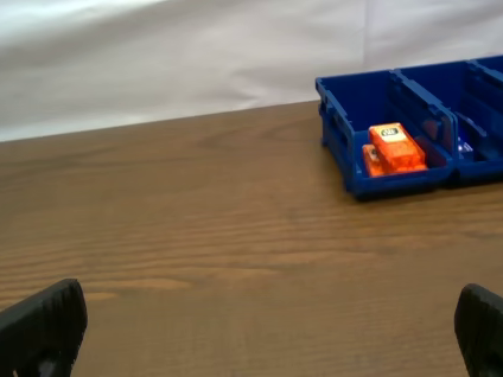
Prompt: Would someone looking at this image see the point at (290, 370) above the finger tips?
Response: No.

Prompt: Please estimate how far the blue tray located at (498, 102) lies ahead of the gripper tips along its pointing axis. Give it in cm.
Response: The blue tray located at (498, 102): 36 centimetres.

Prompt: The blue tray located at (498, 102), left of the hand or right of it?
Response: It's right for the blue tray located at (498, 102).

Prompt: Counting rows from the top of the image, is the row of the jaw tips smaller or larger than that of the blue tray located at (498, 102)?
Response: The row number is larger for the jaw tips.

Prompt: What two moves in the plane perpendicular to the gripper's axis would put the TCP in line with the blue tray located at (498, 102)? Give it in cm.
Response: The gripper should go 24 centimetres right and 5 centimetres down.

